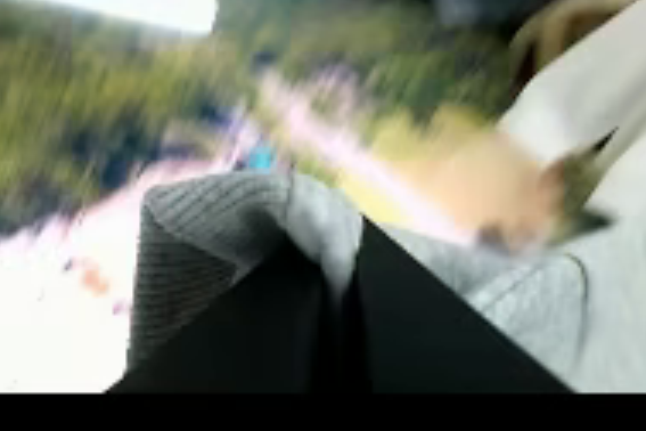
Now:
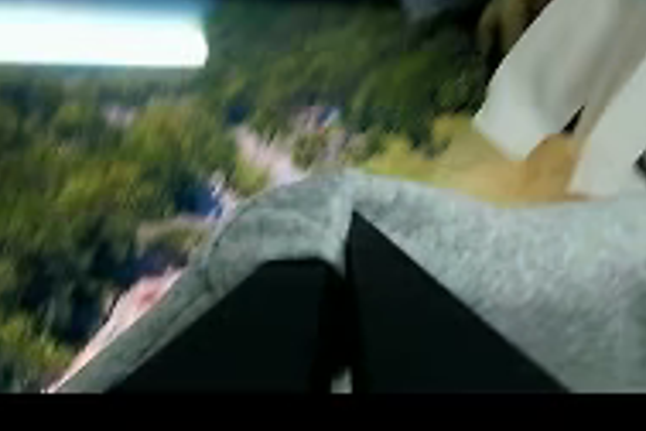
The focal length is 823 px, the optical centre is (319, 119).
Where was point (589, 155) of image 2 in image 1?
[610, 181]
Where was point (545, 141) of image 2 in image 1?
[570, 152]
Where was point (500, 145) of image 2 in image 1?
[524, 149]
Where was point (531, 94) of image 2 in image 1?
[567, 105]
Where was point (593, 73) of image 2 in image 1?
[634, 99]
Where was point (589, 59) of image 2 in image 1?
[635, 85]
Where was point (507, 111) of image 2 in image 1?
[539, 117]
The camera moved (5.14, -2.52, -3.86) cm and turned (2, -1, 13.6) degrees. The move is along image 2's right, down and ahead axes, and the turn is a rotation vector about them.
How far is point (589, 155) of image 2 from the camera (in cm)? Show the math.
Same point in image 1: (610, 181)
Lens distortion: small
Without the rotation = (610, 181) rotated by (-2, 1, -13.6) degrees = (637, 138)
Parallax in x = 637 - 589 = 48 px
Pixels from centre = 637 - 319 = 318 px
Depth = (focal length × move right - pixels from centre × move ahead) / parallax = (823 × 5.14 - 318 × (-3.86)) / 48 = (4230.22 - (-1227.48)) / 48 = 5457.7 / 48 = 113.7 cm
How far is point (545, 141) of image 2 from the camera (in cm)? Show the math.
Same point in image 1: (570, 152)
Lens distortion: small
Without the rotation = (570, 152) rotated by (-2, 1, -13.6) degrees = (590, 119)
Parallax in x = 590 - 545 = 45 px
Pixels from centre = 590 - 319 = 271 px
Depth = (focal length × move right - pixels from centre × move ahead) / parallax = (823 × 5.14 - 271 × (-3.86)) / 45 = (4230.22 - (-1046.06)) / 45 = 5276.28 / 45 = 117.3 cm
